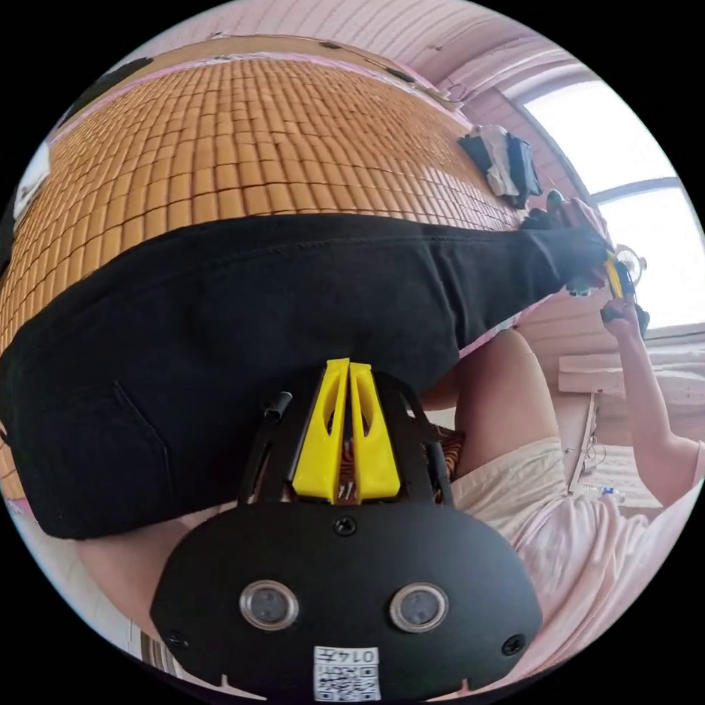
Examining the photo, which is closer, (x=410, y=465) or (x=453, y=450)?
(x=410, y=465)

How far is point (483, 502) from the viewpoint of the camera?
0.20 m

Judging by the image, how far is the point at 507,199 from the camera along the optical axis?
1.714 feet

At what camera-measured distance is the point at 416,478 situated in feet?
0.20

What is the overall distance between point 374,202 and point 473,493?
41.7 centimetres

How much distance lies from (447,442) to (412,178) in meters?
0.47

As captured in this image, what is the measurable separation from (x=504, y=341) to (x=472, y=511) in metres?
0.36

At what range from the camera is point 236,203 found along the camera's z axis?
168mm

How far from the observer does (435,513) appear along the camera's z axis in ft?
0.15

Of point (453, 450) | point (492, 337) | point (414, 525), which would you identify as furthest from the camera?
point (492, 337)

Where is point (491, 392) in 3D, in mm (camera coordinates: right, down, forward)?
(251, 70, 329)

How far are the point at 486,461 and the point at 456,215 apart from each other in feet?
1.44

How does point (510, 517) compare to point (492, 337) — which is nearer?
point (510, 517)

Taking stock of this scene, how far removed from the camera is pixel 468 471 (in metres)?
0.25

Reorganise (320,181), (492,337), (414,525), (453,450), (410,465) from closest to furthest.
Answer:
(414,525) < (410,465) < (320,181) < (453,450) < (492,337)

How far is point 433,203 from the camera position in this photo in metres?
0.31

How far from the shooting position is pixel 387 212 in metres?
0.26

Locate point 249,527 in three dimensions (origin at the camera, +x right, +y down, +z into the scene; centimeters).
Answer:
(-2.8, 4.7, 4.1)

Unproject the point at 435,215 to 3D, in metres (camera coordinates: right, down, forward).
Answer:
(0.145, -0.241, 0.308)

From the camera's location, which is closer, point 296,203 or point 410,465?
point 410,465

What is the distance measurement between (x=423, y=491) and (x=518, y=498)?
270mm

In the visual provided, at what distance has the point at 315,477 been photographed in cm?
6.2

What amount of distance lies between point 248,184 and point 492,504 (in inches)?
18.95
